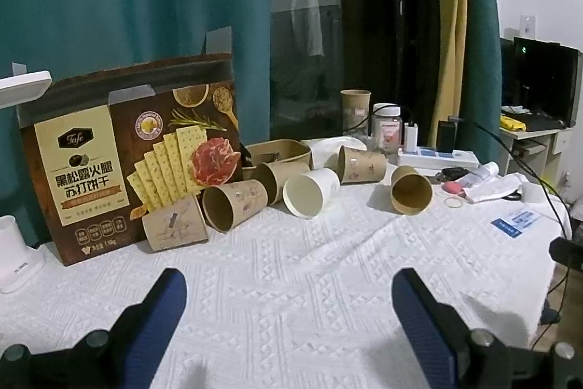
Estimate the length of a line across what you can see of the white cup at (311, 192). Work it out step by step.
True span ≈ 6.9 cm
Edge pixels: (306, 172), (317, 214)
Span in pixels = √((317 - 306)² + (214 - 172)²) = 43 px
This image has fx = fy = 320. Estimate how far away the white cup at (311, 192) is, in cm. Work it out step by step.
Distance = focal length · true span / span in pixels = 320 · 6.9 / 43 = 51.3 cm
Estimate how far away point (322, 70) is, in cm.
138.8
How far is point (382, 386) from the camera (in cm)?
23.6
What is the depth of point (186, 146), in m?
0.46
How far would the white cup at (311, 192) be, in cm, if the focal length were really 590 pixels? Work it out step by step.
Distance = focal length · true span / span in pixels = 590 · 6.9 / 43 = 94.7 cm
